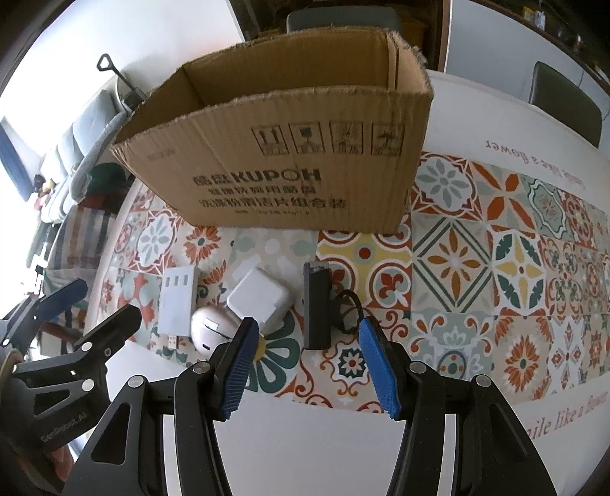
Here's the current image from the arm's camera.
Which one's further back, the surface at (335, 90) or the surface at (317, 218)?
The surface at (317, 218).
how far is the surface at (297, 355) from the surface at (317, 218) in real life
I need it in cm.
12.0 centimetres.
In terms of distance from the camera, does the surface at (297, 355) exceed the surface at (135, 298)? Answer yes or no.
No.
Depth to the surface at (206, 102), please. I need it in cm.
22.3 centimetres.
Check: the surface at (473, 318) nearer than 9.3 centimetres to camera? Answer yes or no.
No.
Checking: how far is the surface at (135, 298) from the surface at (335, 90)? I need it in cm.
31.6 centimetres.
